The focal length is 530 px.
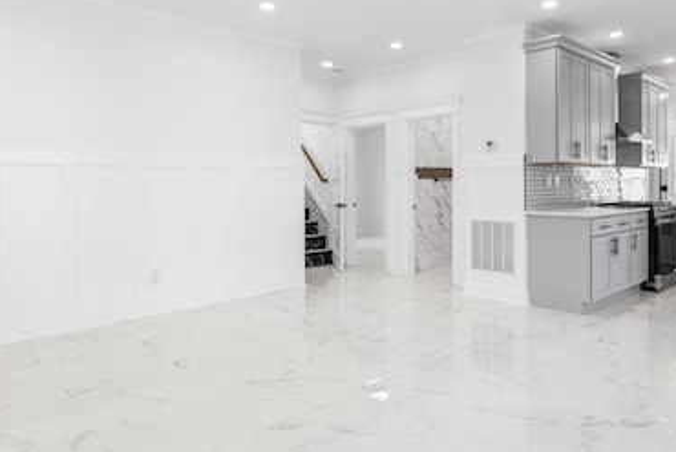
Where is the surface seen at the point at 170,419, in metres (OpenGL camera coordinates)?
(-0.86, -1.01, -2.96)

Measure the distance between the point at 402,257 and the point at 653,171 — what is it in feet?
13.8

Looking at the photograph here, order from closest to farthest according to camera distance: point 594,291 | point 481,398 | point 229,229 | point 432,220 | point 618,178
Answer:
point 481,398, point 594,291, point 229,229, point 618,178, point 432,220

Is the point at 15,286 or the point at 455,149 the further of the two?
the point at 455,149

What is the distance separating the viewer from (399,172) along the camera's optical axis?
711 centimetres

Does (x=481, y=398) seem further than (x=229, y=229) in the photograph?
No

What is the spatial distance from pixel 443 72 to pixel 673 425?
4.85m

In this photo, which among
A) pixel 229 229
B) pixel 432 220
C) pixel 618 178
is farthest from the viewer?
pixel 432 220

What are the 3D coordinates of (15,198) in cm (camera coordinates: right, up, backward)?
(-255, 24, -450)

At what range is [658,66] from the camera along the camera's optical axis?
21.7 feet

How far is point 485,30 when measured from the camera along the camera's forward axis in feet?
17.3

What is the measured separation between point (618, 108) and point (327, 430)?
5823 mm

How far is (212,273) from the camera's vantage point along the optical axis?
221 inches

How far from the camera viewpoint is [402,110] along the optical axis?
22.7 ft

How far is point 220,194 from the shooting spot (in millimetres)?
5623

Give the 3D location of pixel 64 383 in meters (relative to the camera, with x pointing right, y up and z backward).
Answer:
(-1.69, -0.97, -3.58)

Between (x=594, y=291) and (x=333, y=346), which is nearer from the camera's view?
(x=333, y=346)

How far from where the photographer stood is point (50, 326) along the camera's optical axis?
4.67 meters

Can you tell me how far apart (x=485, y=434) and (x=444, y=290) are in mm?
3571

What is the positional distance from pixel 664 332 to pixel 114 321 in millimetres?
4770

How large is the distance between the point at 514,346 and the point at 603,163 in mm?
2920

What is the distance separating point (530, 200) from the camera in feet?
17.5

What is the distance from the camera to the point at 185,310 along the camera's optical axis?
17.6ft
